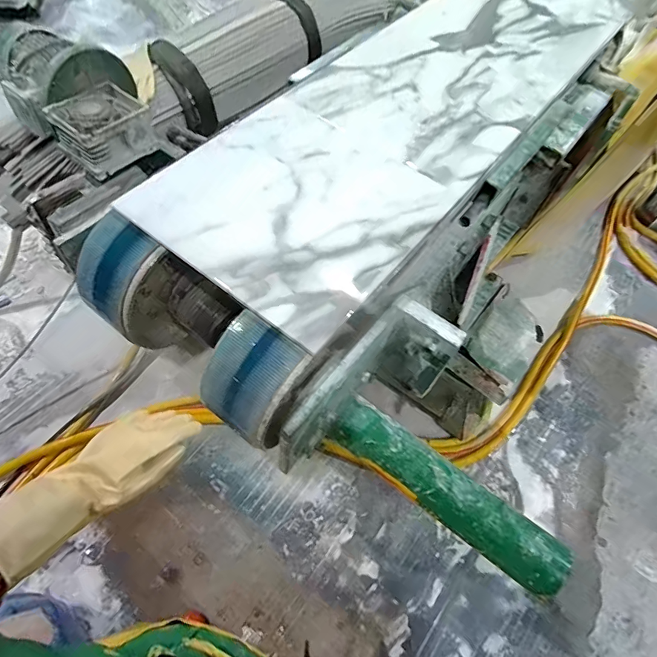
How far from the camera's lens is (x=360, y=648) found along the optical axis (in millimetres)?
1062

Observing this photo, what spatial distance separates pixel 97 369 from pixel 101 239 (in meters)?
0.775

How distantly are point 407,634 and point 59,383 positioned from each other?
125.8 centimetres

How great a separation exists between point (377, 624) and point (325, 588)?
0.526 ft

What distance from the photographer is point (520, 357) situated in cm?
117.2

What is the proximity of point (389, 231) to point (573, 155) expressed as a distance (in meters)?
0.900

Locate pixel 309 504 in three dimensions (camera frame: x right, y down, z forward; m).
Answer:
(-0.058, 0.516, 1.235)

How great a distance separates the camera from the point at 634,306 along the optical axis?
174.0cm

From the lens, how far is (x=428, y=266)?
955 mm

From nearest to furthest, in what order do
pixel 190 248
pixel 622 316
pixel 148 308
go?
pixel 190 248
pixel 148 308
pixel 622 316

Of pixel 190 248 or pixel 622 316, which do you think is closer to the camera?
pixel 190 248

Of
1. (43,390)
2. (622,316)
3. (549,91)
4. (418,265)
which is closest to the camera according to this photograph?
(418,265)

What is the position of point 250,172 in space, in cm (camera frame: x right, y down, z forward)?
(-15.0, -29.2, 82.7)

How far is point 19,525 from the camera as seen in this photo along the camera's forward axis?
1.219ft

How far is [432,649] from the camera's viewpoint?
1086mm

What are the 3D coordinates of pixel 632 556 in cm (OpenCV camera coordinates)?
(88.0, 66.5, 127.2)

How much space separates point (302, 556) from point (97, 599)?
21.31 inches

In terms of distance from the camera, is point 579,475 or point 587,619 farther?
point 579,475

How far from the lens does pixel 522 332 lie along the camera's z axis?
121.5 centimetres

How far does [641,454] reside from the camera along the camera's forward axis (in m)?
1.443

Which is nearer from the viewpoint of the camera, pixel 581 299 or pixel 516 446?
pixel 516 446

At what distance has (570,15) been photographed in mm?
1285

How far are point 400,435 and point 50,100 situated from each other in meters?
0.850
